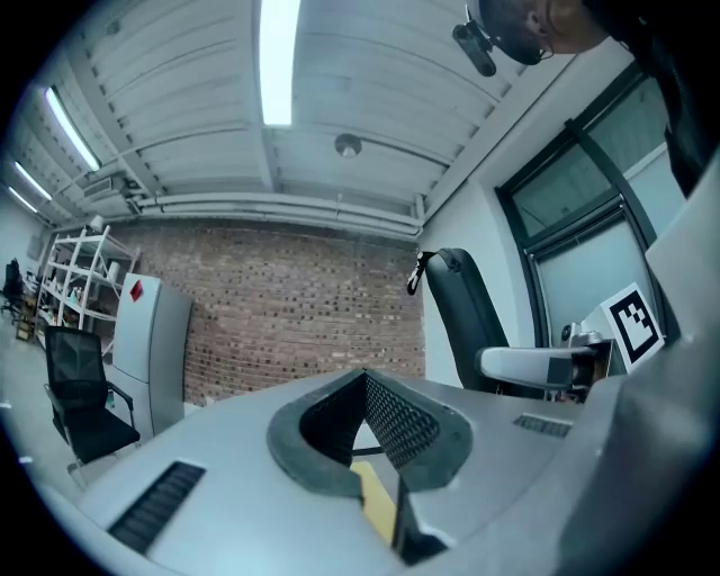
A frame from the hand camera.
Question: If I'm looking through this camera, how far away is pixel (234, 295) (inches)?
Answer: 59.2 inches

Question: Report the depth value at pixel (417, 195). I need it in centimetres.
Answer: 184.0 centimetres

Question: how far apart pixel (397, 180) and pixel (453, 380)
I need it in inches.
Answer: 82.5 inches

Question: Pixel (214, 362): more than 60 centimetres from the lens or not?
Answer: yes

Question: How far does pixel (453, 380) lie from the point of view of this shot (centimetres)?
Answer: 131.2 centimetres

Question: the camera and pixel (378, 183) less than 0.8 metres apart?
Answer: no

